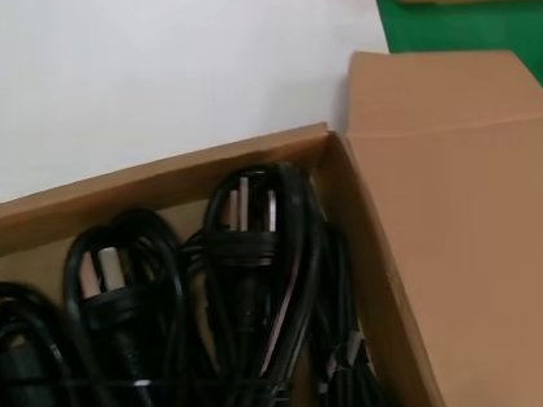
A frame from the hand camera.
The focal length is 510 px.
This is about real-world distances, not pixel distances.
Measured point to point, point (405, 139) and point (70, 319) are 178 mm apart.
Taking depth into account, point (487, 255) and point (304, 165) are 106 mm apart.
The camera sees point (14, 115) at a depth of 269 mm.
